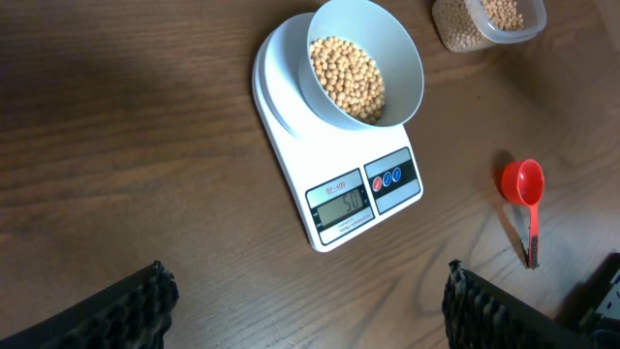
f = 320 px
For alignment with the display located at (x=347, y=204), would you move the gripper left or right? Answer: That's right.
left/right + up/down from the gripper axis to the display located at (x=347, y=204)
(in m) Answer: Shift 0.03m to the right and 0.09m down.
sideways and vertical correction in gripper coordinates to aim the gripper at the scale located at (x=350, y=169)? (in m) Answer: It's 0.04m to the right and 0.06m down.
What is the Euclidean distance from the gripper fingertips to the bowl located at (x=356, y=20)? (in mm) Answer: Roughly 274mm.
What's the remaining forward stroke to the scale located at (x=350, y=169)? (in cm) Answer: 22cm in the pointing direction.
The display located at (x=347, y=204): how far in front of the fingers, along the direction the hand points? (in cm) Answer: That'd be 20cm.
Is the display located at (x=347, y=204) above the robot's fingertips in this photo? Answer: Yes.
